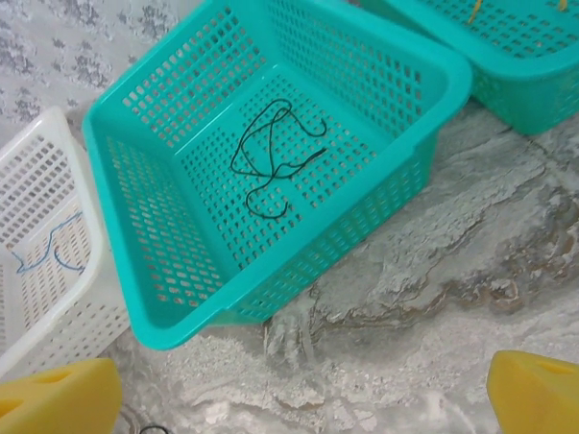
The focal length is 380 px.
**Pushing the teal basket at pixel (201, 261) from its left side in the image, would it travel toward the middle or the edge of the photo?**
the middle

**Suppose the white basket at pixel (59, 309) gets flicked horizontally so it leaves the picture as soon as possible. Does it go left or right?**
left

